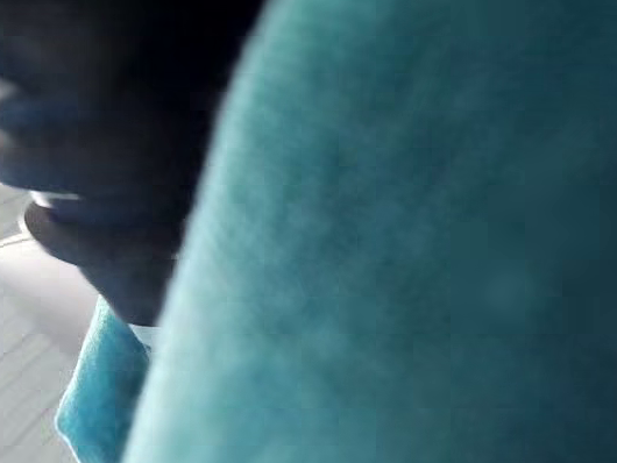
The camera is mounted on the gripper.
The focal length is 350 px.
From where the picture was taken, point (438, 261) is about 46 millimeters away.
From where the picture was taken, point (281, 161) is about 40 millimeters away.
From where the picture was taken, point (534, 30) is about 46 millimeters away.
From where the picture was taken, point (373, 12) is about 52 millimeters away.
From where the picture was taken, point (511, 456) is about 39 millimeters away.
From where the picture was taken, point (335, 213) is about 38 millimeters away.
